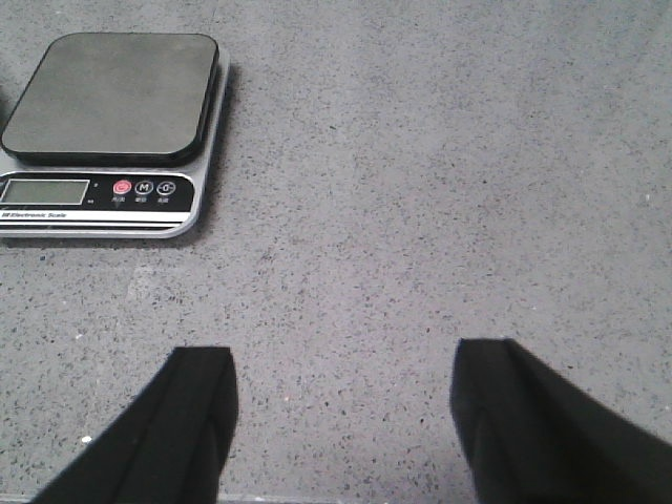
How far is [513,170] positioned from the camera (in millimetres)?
388

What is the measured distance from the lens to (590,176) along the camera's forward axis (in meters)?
0.38

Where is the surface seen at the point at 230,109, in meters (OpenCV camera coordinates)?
(-0.085, -0.108, 0.429)

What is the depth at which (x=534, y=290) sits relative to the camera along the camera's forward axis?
1.070ft

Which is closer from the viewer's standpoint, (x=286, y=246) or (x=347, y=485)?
(x=347, y=485)

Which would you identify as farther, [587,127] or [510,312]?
[587,127]

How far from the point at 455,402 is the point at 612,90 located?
1.403ft

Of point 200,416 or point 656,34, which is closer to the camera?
point 200,416

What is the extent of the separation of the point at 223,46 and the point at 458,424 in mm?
452

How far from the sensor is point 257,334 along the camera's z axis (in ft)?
1.01

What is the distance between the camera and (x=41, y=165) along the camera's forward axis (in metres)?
0.36

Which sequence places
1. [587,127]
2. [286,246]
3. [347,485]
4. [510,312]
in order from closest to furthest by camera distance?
[347,485] → [510,312] → [286,246] → [587,127]

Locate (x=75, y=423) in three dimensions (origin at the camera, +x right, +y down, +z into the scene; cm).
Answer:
(-13.7, 9.8, 27.7)

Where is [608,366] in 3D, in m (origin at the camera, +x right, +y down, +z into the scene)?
(0.156, 0.072, 0.296)

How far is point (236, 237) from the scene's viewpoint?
35.0cm

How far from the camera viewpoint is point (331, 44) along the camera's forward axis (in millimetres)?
485

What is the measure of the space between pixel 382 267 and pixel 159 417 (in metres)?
0.26

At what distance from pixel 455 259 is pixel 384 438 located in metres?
0.12

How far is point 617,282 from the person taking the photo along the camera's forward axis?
1.079ft

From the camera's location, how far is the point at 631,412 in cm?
28.1

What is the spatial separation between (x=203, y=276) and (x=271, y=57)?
0.781 ft

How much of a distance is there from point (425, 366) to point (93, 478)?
0.806ft

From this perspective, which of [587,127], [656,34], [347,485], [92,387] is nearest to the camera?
[347,485]
